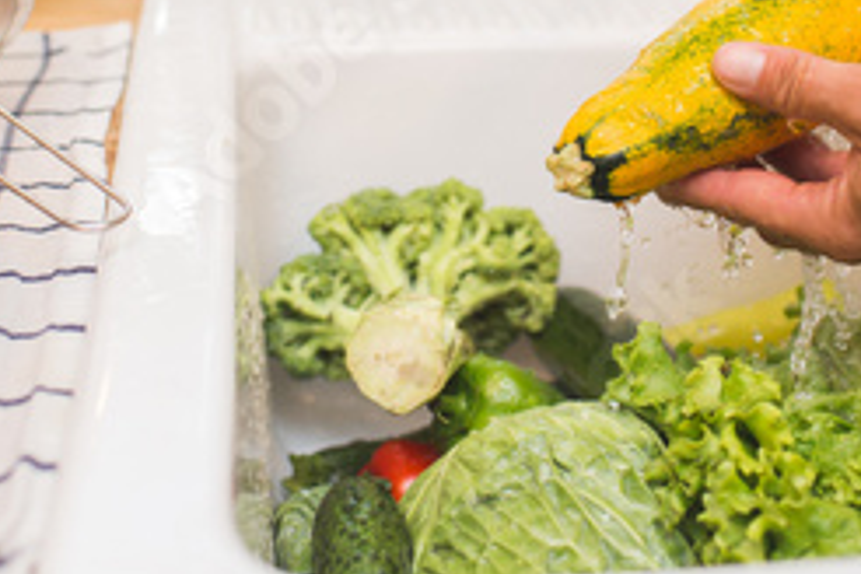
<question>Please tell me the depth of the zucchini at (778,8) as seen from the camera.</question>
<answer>0.884 m.</answer>
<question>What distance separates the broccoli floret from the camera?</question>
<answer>0.999 m.</answer>
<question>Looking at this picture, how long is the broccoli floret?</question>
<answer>0.149 m.</answer>
